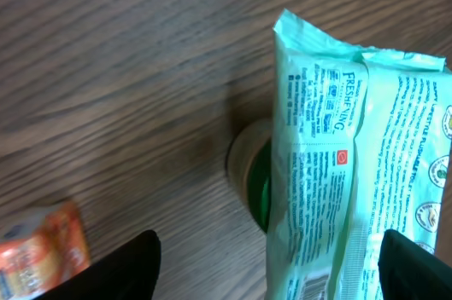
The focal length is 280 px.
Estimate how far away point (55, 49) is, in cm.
15.5
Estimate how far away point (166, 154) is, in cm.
18.1
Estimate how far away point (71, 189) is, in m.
0.168
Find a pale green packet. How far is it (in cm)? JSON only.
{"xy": [365, 100], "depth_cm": 9.6}
